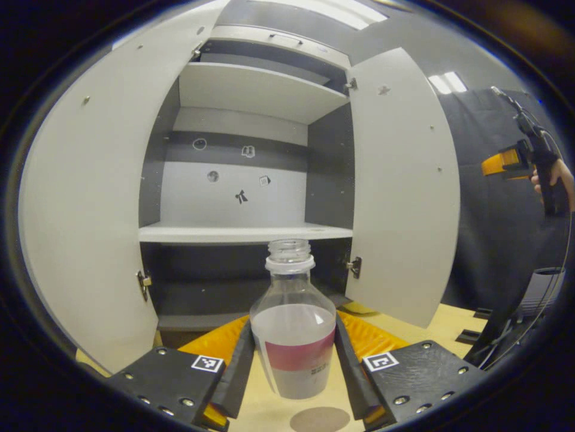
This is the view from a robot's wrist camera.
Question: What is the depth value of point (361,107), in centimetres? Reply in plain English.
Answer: Relative to the camera, point (361,107) sits at a depth of 42.5 cm.

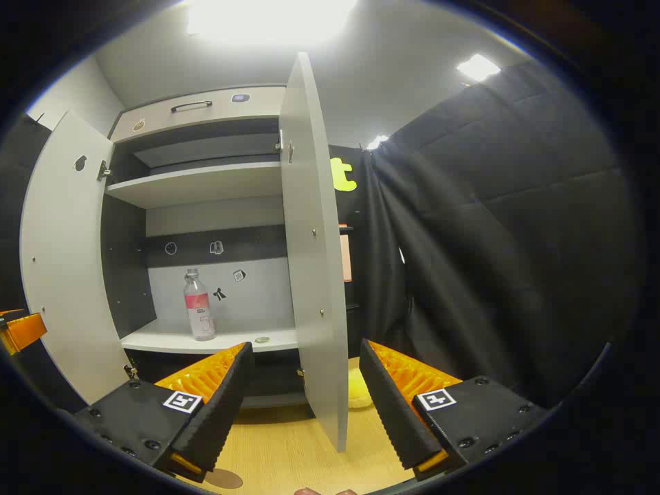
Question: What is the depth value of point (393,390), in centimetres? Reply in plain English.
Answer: Relative to the camera, point (393,390) sits at a depth of 7.7 cm.

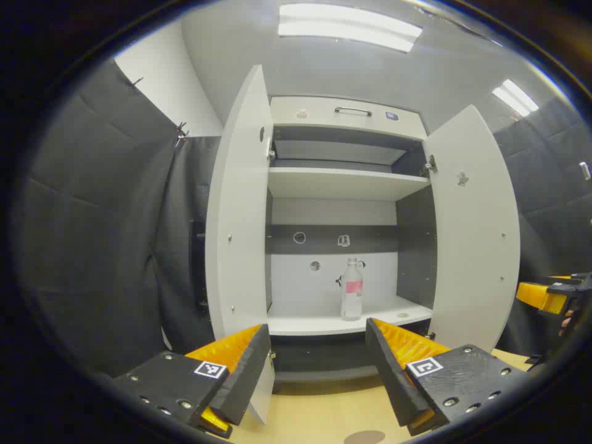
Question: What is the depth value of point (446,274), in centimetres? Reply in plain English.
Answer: Relative to the camera, point (446,274) sits at a depth of 39.5 cm.

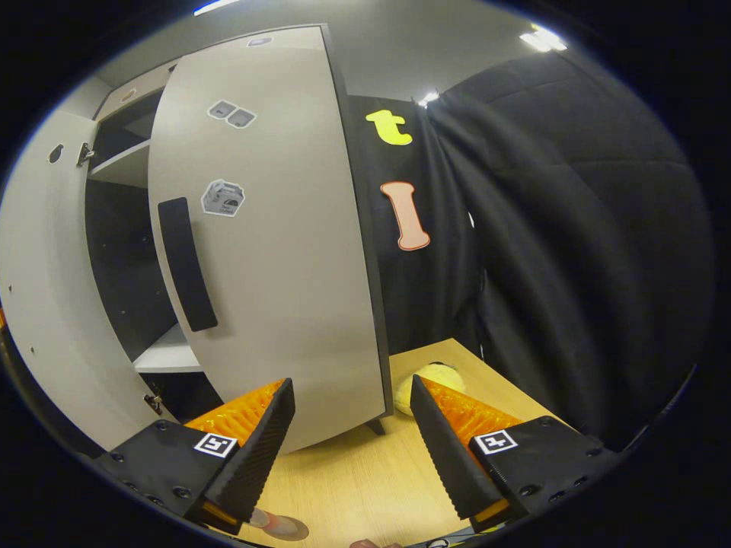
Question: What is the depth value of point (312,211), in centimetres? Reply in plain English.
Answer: Relative to the camera, point (312,211) sits at a depth of 28.3 cm.

